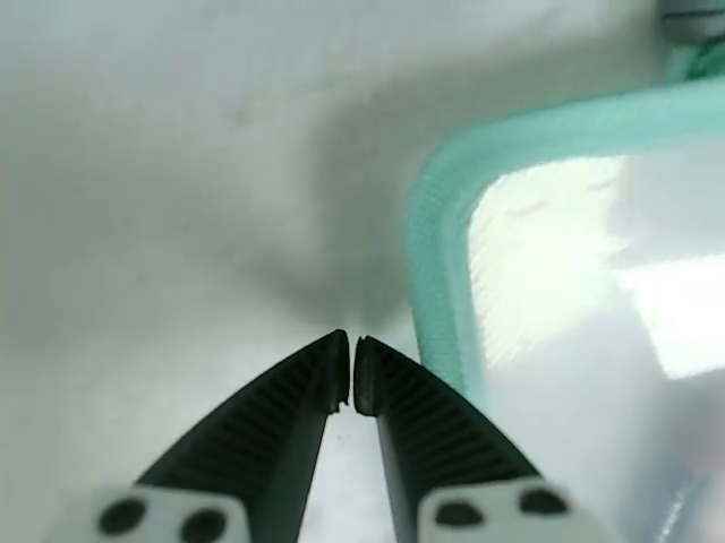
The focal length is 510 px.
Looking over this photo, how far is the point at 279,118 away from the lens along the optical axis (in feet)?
0.467

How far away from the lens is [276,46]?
5.42 inches

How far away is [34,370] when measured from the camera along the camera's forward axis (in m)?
0.152

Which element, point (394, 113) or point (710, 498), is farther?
point (710, 498)

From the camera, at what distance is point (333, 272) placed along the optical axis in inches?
6.15

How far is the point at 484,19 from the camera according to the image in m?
0.143

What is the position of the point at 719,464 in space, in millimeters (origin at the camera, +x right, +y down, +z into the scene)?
(144, 80, 202)

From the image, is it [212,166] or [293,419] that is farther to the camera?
[212,166]

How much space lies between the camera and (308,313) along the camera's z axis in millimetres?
159

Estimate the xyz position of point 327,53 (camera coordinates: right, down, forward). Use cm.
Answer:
(-0.8, -5.7, 14.0)

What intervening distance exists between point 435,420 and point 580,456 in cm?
12.4

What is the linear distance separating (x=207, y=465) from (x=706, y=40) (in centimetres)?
17.1

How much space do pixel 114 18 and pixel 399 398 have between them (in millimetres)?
116

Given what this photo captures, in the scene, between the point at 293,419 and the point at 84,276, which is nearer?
the point at 293,419

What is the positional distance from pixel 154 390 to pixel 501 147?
0.123 meters

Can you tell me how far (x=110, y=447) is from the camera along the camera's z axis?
0.528 feet

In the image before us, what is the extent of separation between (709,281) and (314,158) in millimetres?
135

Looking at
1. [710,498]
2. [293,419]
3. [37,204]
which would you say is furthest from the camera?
[710,498]

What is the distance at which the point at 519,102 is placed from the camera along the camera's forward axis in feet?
0.495

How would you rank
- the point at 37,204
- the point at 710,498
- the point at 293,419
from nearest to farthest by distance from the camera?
the point at 293,419 → the point at 37,204 → the point at 710,498

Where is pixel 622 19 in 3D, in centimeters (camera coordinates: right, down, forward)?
(7.7, -7.0, 14.9)

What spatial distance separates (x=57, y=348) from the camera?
0.496ft
